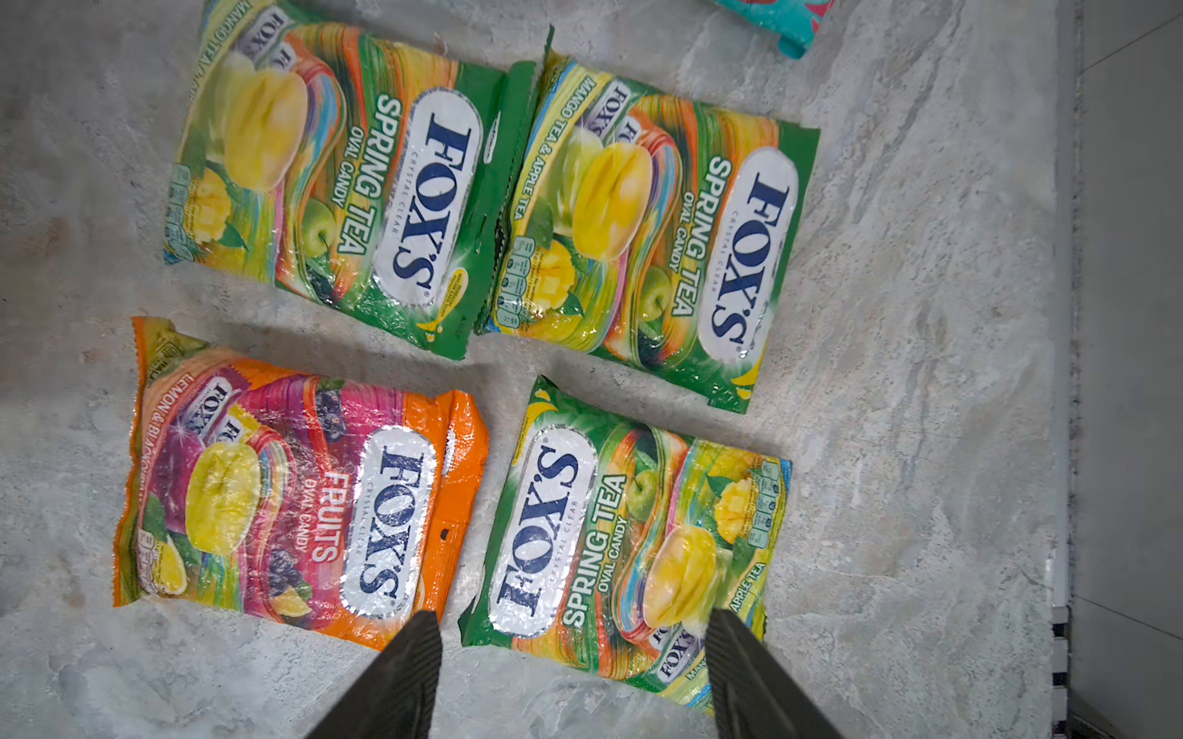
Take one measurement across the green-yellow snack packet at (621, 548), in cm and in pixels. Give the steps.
True size ≈ 14.5 cm
Edge pixels: (498, 509), (763, 593)
Size in pixels = √((763 - 498)² + (593 - 509)²) = 278 px
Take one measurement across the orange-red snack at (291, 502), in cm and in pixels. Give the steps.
True size ≈ 11.6 cm
Edge pixels: (272, 620), (312, 375)
Size in pixels = √((312 - 272)² + (620 - 375)²) = 248 px
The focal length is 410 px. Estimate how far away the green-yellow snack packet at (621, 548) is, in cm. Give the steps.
Distance = focal length × true size / size in pixels = 410 × 14.5 / 278 = 21.4 cm
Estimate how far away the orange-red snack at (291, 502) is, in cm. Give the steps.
Distance = focal length × true size / size in pixels = 410 × 11.6 / 248 = 19.2 cm
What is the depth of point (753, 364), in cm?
21.4
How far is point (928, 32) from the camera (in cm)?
22.6
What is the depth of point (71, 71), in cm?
21.4
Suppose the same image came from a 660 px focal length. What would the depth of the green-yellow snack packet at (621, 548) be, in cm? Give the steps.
Distance = focal length × true size / size in pixels = 660 × 14.5 / 278 = 34.4 cm
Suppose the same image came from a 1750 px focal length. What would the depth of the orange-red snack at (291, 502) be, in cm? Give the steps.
Distance = focal length × true size / size in pixels = 1750 × 11.6 / 248 = 81.9 cm
